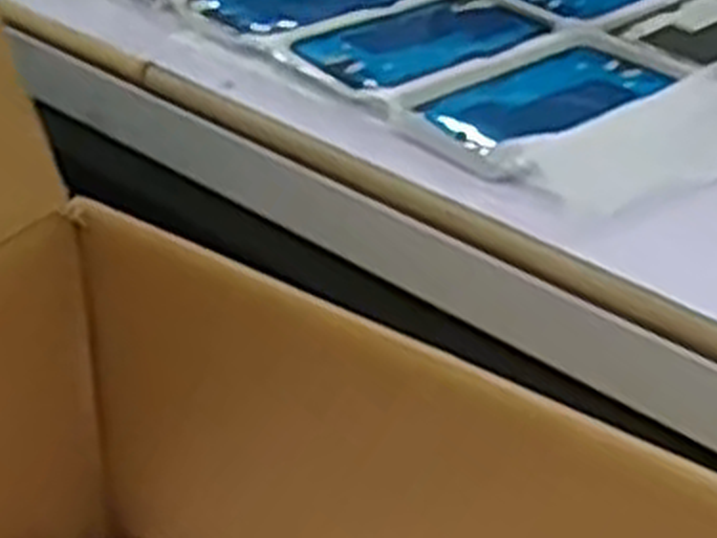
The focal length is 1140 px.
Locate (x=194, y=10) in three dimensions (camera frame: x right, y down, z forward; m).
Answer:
(-0.103, -0.162, 0.711)

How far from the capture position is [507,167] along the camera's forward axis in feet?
1.810

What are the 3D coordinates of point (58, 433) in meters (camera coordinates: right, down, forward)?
(-0.161, 0.088, 0.612)

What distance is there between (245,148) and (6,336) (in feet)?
0.588

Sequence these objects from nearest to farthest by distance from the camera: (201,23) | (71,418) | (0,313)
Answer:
(0,313), (71,418), (201,23)

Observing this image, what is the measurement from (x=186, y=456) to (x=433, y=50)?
0.272 meters

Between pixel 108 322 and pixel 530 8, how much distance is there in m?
0.345

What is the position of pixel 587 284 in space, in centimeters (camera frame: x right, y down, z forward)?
(9.9, 0.7, 49.1)

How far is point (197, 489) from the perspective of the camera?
64.0 centimetres

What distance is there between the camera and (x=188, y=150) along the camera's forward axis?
65.6cm

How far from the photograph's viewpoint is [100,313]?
59.6 cm

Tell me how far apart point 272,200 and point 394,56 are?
0.113 m

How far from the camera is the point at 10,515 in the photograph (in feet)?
1.985

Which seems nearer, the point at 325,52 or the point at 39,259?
the point at 39,259

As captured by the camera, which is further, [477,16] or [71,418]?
[477,16]

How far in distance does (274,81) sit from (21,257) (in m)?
0.172

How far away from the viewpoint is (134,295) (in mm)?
595

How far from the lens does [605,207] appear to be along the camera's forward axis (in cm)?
53.8

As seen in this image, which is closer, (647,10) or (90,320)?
(90,320)

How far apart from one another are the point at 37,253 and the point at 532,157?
0.244m

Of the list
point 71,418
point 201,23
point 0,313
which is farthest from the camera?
point 201,23

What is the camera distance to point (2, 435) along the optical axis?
0.584m

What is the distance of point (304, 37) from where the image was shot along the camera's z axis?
2.213ft
